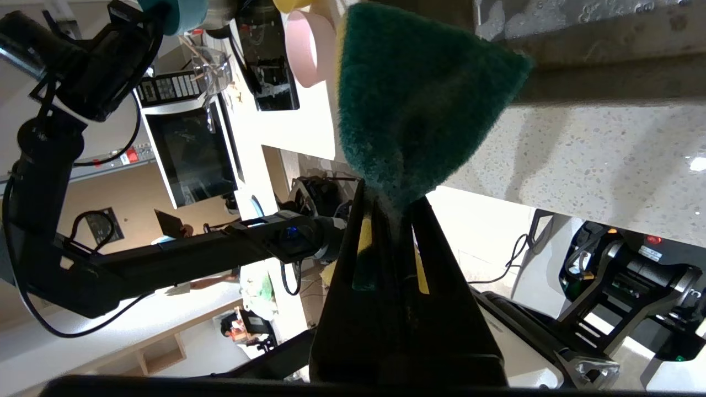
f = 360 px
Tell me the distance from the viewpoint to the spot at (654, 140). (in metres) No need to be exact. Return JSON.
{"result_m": 0.25}
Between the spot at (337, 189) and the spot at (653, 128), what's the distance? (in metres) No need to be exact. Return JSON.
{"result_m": 2.46}
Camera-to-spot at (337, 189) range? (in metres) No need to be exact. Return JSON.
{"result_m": 2.69}
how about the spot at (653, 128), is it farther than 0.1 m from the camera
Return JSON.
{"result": true}
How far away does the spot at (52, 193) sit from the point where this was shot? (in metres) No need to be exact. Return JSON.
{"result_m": 0.43}
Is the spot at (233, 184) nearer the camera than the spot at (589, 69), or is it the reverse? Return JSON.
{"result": "spot at (589, 69)"}
